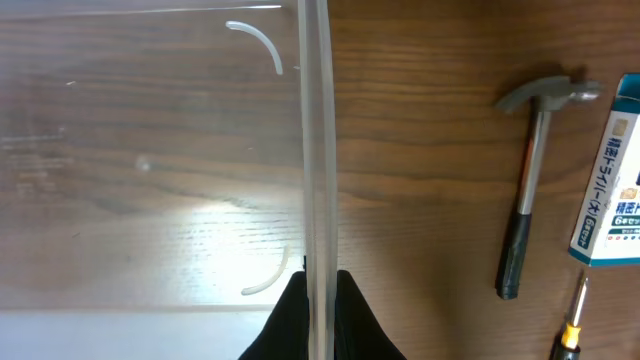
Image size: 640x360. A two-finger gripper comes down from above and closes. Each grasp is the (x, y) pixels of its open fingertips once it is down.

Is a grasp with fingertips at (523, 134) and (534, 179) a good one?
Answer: No

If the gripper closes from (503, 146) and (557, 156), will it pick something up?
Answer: Yes

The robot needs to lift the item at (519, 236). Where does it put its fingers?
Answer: [[502, 192], [541, 197]]

